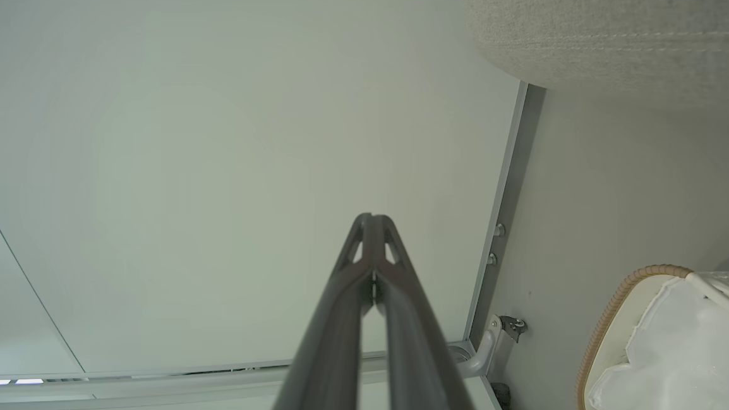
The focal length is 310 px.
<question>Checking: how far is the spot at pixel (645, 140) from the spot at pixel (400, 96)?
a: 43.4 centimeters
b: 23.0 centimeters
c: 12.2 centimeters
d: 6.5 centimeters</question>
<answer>a</answer>
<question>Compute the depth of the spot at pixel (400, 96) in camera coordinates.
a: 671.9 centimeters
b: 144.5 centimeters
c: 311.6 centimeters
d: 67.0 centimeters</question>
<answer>d</answer>
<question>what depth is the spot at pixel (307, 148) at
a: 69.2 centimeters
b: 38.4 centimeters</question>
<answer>a</answer>
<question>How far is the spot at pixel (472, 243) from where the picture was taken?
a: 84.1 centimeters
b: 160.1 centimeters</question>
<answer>a</answer>
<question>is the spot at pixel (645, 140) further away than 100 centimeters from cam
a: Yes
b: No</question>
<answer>b</answer>
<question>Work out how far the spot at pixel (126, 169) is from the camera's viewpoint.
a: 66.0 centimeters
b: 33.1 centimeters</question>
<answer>a</answer>
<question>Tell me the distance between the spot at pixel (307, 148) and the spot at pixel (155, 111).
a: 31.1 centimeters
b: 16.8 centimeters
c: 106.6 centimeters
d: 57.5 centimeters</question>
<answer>a</answer>
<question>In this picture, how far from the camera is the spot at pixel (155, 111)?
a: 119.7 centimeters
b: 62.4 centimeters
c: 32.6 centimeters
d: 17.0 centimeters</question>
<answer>b</answer>
